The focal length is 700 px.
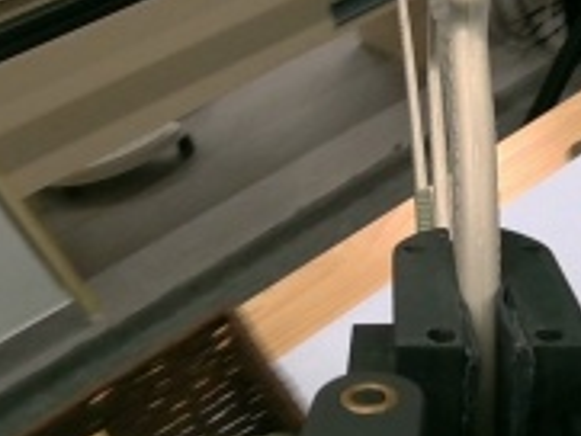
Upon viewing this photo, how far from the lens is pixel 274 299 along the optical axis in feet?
1.95

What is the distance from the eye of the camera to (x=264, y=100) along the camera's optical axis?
217.4 centimetres

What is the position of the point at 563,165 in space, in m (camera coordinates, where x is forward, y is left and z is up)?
(0.612, -0.250, 0.049)

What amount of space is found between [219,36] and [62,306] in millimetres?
666

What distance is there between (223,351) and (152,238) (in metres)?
1.42

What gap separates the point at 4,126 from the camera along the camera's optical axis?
1.41 meters

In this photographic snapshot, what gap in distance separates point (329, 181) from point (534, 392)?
1.69 meters

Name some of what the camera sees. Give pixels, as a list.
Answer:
- hanger (470, 133)

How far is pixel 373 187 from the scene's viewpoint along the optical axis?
167.9 centimetres

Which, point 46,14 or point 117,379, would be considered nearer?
point 117,379

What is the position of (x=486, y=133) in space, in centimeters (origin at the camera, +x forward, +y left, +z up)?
(8.7, -2.5, 1.1)

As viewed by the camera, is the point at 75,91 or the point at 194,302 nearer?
the point at 75,91

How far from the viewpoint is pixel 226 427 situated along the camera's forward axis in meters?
0.43

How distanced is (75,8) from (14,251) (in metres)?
0.61

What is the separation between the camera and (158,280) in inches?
65.14

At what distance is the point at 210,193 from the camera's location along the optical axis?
1865mm

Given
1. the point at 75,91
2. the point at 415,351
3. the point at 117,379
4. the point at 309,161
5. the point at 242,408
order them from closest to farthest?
the point at 415,351
the point at 117,379
the point at 242,408
the point at 75,91
the point at 309,161

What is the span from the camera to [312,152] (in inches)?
73.77
